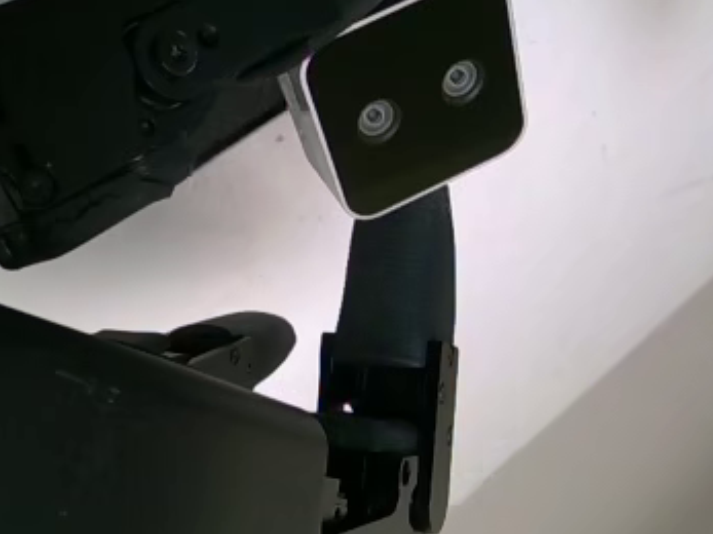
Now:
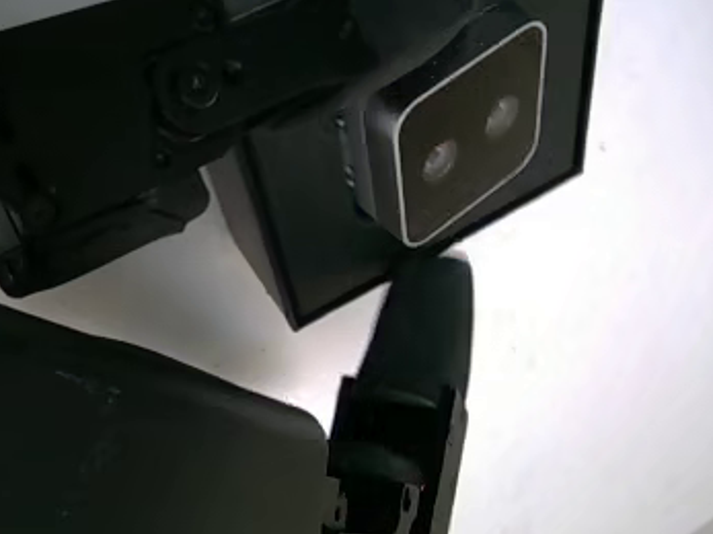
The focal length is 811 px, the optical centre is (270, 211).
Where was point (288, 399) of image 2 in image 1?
[181, 270]
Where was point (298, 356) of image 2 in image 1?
[186, 225]
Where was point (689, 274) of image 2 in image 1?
[550, 130]
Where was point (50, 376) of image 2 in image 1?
on the gripper
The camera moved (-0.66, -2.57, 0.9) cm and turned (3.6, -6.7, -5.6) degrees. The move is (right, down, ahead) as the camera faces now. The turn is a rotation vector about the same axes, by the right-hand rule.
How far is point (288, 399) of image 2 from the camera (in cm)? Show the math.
In image 1: (181, 270)
Lens distortion: small
Corrected for the turn = (181, 270) rotated by (-3.6, 6.7, 5.6) degrees = (268, 317)
Shift in y = 317 − 399 = -82 px
Pixels from centre = 317 − 211 = 106 px
Depth = (focal length × move down − pixels from centre × move ahead) ÷ shift = (811 × (-2.57) − 106 × 0.9) ÷ (-82) = (-2084.27 − 95.4) ÷ (-82) = -2179.67 ÷ (-82) = 26.6 cm
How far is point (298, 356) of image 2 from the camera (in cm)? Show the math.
In image 1: (186, 225)
Lens distortion: small
Corrected for the turn = (186, 225) rotated by (-3.6, 6.7, 5.6) degrees = (277, 272)
Shift in y = 272 − 356 = -84 px
Pixels from centre = 272 − 211 = 61 px
Depth = (focal length × move down − pixels from centre × move ahead) ÷ shift = (811 × (-2.57) − 61 × 0.9) ÷ (-84) = (-2084.27 − 54.9) ÷ (-84) = -2139.17 ÷ (-84) = 25.5 cm
